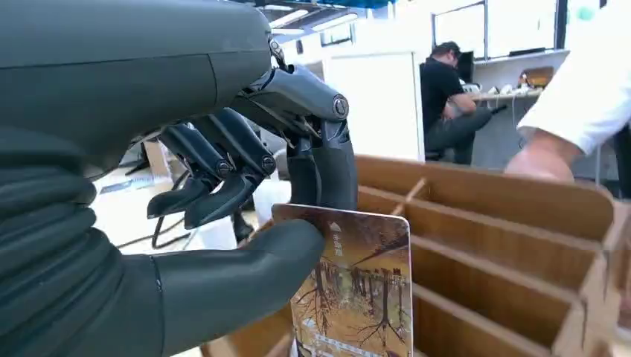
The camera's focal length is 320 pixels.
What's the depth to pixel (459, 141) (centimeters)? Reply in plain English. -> The distance between the lens and pixel (459, 141) is 172.2 cm.
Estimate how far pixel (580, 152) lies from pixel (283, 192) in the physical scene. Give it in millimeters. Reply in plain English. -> Measured point to point, pixel (283, 192) and pixel (580, 152) are 452 mm apart.
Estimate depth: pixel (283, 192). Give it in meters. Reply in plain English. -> Relative to the camera, pixel (283, 192) sits at a depth of 0.368 m.
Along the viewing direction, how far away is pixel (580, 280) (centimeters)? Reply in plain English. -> Pixel (580, 280) has a depth from the camera of 12.4 cm.
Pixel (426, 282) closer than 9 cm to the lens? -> no
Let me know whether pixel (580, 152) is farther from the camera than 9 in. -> yes
